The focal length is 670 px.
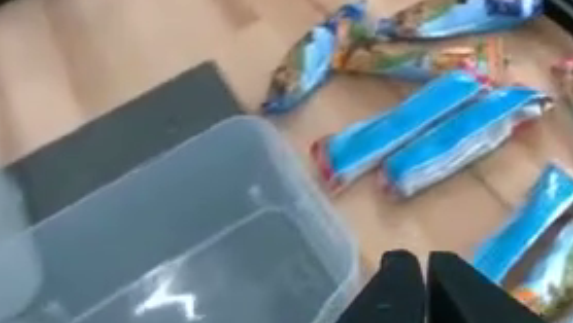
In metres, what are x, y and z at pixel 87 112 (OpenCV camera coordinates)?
(-0.160, -0.040, 0.575)

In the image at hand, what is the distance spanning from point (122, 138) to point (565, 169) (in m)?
0.333

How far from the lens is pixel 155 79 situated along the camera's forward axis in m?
0.579

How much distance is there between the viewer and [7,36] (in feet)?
2.207

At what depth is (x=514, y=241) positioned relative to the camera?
369 millimetres

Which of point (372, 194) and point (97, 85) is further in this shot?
point (97, 85)

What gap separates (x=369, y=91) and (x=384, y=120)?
0.057m

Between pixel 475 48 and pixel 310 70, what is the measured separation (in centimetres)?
12.4

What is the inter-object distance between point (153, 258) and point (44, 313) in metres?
0.073

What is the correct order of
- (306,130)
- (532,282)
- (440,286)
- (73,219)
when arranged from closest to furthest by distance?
(440,286) → (532,282) → (73,219) → (306,130)

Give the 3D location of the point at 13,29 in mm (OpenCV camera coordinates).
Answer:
(-257, -125, 677)

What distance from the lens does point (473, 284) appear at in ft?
0.291

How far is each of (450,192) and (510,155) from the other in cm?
4.9

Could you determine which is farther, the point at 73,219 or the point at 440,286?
the point at 73,219

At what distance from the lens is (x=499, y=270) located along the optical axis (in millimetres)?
361

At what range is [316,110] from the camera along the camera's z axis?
1.671 ft

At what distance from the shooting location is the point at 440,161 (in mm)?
429

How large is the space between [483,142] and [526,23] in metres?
0.132

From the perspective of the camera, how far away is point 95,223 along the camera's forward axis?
41.4 cm

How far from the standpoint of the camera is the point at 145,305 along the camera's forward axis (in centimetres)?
44.1

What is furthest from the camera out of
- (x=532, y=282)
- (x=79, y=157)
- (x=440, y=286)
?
(x=79, y=157)

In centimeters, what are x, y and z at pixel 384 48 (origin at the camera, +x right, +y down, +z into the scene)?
(7.4, -8.5, 50.0)

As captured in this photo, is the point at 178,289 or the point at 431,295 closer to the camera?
the point at 431,295
